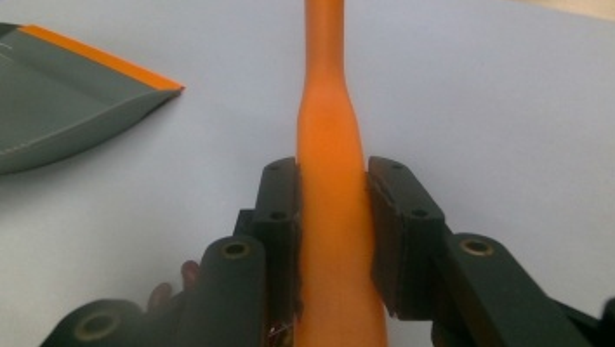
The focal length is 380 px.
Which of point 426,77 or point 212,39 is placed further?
point 212,39

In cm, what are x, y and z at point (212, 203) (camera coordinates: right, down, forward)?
(-5.0, 1.6, 19.9)

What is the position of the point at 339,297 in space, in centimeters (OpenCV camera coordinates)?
(0.7, 2.6, 7.8)

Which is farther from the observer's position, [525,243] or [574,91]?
[574,91]

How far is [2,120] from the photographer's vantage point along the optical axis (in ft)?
0.788

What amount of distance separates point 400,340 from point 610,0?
0.377m

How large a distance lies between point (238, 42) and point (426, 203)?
252mm

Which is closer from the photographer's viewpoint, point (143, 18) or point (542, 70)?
point (542, 70)

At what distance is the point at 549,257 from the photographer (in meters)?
0.175

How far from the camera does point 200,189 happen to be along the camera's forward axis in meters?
0.204

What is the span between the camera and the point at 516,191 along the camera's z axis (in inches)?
7.81

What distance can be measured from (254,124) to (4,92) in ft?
0.603

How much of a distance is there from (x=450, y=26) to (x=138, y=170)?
0.823 feet

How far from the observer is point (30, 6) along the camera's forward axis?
1.117 feet

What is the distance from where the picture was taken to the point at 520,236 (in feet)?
0.597

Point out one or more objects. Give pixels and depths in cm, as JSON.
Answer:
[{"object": "handle", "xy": [330, 132], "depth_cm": 9.6}]

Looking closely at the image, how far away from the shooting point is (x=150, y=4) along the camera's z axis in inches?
13.13

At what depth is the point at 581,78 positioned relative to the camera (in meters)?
0.252
